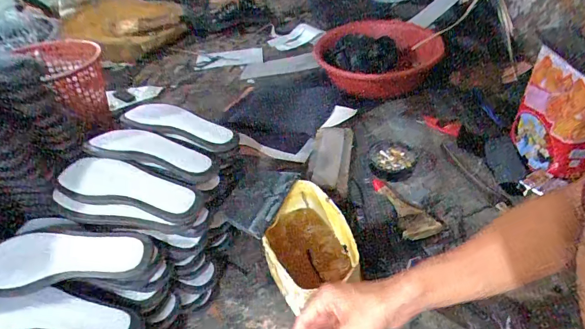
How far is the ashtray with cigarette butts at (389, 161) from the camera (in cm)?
80.3
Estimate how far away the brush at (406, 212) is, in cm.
71.4
